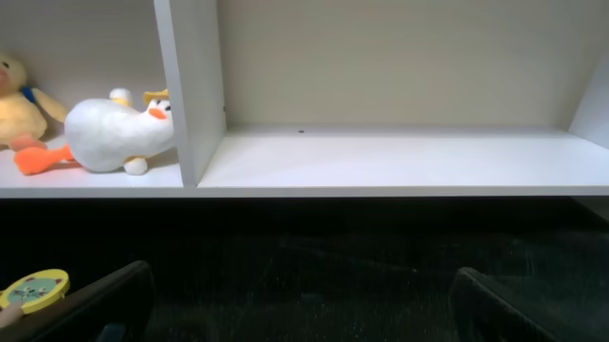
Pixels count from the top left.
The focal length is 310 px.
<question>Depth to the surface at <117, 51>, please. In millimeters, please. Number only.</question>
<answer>406</answer>
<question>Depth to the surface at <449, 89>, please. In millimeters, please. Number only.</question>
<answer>456</answer>
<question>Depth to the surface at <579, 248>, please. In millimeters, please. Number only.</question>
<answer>376</answer>
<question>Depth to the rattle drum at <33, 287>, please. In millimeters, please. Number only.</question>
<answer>292</answer>
